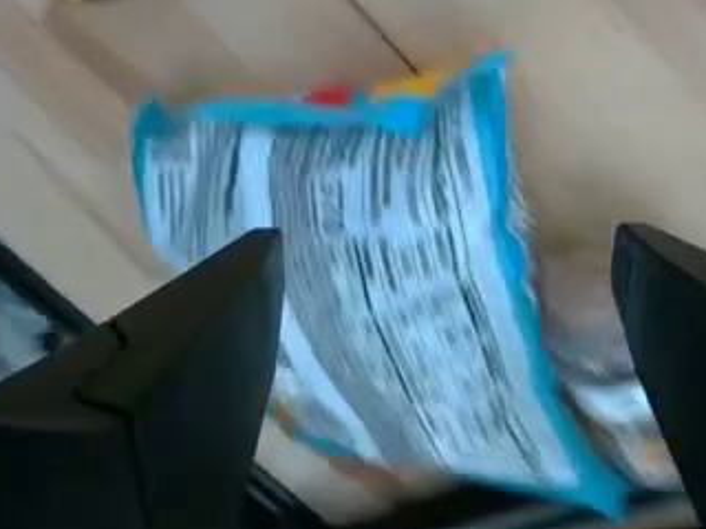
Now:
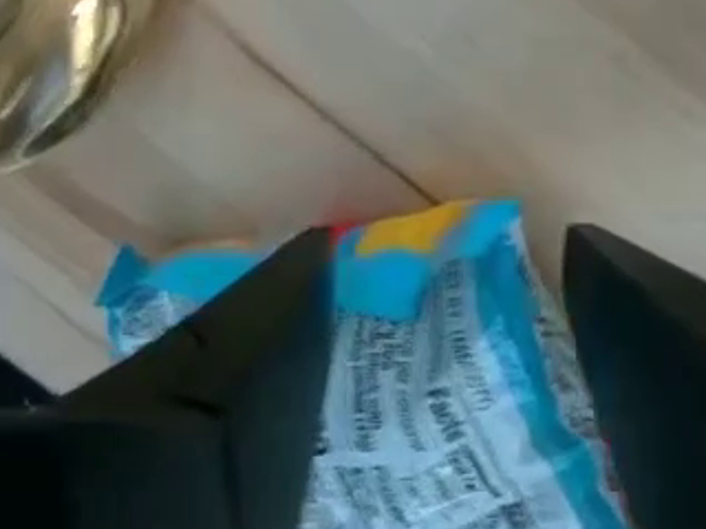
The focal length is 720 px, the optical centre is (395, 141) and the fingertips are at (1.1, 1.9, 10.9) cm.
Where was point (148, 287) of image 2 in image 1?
[181, 120]
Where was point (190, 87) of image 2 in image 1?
out of view
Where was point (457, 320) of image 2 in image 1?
[458, 132]
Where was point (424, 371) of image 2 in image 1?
[430, 166]
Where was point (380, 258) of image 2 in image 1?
[388, 102]
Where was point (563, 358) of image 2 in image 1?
[515, 180]
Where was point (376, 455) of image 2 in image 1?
[383, 228]
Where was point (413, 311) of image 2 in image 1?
[419, 131]
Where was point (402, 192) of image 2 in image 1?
[397, 67]
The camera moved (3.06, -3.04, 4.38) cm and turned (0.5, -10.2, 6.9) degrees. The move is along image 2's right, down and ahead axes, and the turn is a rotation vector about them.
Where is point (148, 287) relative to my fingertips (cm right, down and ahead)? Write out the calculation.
Match in image 1: (181, 120)
Lens distortion: small
With the camera's turn undone = (181, 120) rotated by (-0.5, 10.2, -6.9) degrees = (314, 144)
Parallax in x = 314 - 148 = 166 px
Pixels from centre = 314 - 395 = -81 px
Depth = (focal length × move right - pixels from centre × move ahead) / parallax = (720 × 3.06 - (-81) × 4.38) / 166 = (2203.2 - (-354.78)) / 166 = 2557.98 / 166 = 15.4 cm
Right of the camera = (x - centre x) × depth / focal length = (148 - 395) × 15.4 / 720 = -5.3 cm
Down from the camera = (y - centre y) × depth / focal length = (287 - 141) × 15.4 / 720 = 3.1 cm
From the fingertips = (right, down, depth) - fingertips = (-5.3, 3.1, 15.4) - (1.1, 1.9, 10.9) = (-6.4, 1.2, 4.5) cm
If I closed now, would that point be between the fingertips? no
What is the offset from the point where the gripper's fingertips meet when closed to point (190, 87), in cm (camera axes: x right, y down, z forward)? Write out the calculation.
Match in image 1: out of view, so can't triangulate
Depth by eye ≈ 14.9 cm
Right of the camera = (x - centre x) × depth / focal length = (190 - 395) × 14.9 / 720 = -4.2 cm
Down from the camera = (y - centre y) × depth / focal length = (87 - 141) × 14.9 / 720 = -1.1 cm
From the fingertips = (right, down, depth) - fingertips = (-4.2, -1.1, 14.9) - (1.1, 1.9, 10.9) = (-5.3, -3.0, 4.0) cm
If I closed now, would that point be between the fingertips? no
